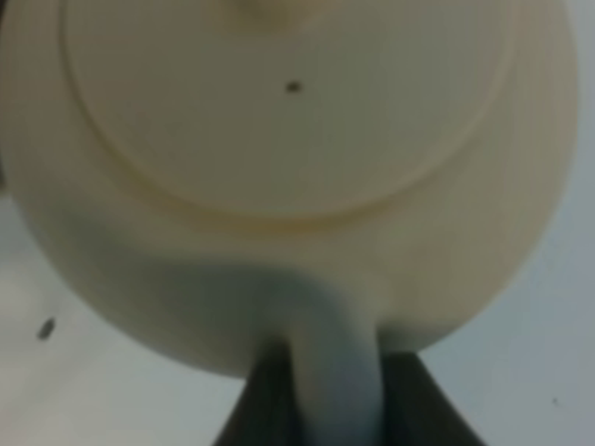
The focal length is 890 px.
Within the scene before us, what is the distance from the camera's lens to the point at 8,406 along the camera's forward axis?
31.6cm

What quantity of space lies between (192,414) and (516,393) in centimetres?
17.3

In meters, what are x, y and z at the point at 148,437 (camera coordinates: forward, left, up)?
(0.397, 0.065, -0.093)

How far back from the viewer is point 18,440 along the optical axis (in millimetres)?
329

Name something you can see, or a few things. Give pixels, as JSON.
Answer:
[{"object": "lidded teapot", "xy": [295, 99]}]

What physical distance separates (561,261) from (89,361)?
9.76 inches

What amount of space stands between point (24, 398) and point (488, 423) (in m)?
0.26

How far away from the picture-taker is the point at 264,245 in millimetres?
117

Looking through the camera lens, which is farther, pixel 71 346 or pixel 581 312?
pixel 581 312

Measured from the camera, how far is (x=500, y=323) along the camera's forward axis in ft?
1.57

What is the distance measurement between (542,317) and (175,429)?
0.641ft

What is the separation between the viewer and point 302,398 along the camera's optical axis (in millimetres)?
102

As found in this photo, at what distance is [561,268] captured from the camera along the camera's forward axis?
463mm

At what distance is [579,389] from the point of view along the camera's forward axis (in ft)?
1.53

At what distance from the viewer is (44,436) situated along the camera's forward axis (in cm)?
34.0

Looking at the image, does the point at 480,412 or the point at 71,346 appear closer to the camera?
the point at 71,346

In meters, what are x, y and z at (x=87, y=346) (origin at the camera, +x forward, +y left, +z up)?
(0.335, 0.077, -0.045)
